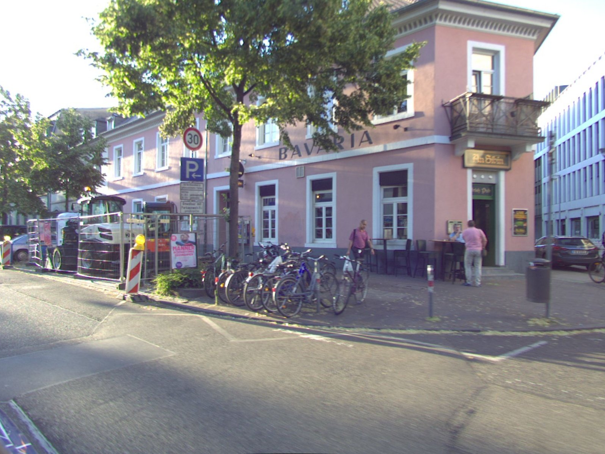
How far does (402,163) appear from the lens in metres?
12.5

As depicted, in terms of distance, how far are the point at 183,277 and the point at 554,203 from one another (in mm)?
7790

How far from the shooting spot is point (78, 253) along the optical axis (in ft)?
41.2

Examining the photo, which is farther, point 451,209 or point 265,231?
point 265,231

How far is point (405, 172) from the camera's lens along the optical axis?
1262cm

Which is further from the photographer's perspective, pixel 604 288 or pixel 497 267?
pixel 497 267

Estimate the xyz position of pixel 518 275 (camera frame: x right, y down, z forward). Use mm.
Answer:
(6827, 1499, 12148)

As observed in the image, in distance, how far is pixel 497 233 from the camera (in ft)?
41.5

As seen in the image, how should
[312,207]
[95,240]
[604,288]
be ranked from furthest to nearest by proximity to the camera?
[312,207], [95,240], [604,288]

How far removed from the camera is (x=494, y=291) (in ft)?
31.9

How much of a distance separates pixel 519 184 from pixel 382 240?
4.80 m

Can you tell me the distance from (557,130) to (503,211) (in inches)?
259

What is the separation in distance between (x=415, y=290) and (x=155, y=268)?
7.36 meters

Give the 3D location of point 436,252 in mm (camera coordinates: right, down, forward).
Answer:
(4150, 771, 11786)

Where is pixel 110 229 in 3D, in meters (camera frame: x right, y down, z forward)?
(-6.36, 0.08, 12.34)

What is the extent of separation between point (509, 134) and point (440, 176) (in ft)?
7.88

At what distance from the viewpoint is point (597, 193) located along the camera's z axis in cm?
3381

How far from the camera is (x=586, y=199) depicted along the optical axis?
36075 mm

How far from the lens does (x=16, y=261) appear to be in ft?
58.4

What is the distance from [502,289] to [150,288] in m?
9.51

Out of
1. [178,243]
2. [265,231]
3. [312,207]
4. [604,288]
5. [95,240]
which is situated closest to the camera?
[178,243]

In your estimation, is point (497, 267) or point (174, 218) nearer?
point (174, 218)

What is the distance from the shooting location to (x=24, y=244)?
63.5 ft
